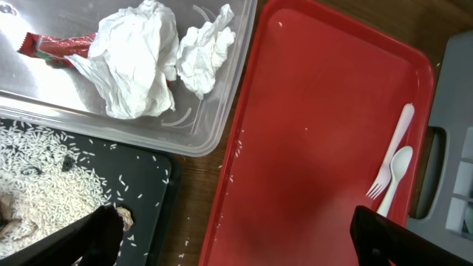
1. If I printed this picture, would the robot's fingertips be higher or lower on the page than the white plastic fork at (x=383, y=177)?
Lower.
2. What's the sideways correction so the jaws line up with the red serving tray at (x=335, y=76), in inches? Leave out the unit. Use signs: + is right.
5.5
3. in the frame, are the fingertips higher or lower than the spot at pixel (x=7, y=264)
Higher.
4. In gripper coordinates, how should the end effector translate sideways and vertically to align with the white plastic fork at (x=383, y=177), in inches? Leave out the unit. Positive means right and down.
(8.5, 5.5)
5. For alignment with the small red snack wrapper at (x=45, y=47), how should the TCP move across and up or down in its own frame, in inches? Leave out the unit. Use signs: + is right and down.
(-7.1, -1.8)
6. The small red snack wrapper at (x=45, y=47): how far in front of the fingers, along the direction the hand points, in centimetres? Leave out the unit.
16.5
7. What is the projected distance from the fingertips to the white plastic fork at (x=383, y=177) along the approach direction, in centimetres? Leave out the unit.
21.7
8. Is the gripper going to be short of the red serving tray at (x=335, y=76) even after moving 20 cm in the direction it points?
Yes.
